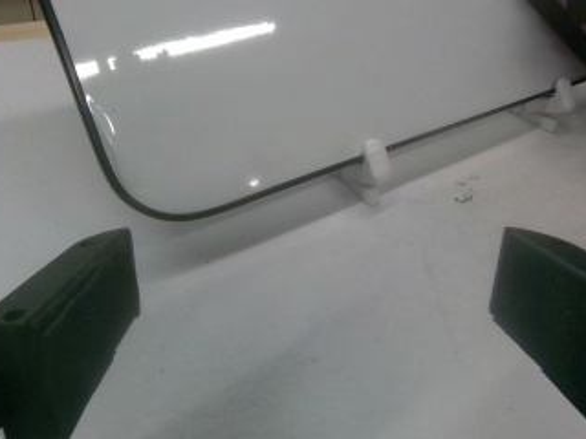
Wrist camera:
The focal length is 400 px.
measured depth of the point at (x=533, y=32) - 263 mm
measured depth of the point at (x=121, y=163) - 152 mm
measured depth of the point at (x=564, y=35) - 278 mm
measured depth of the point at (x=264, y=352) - 158 mm
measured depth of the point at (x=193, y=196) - 166 mm
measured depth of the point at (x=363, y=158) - 204 mm
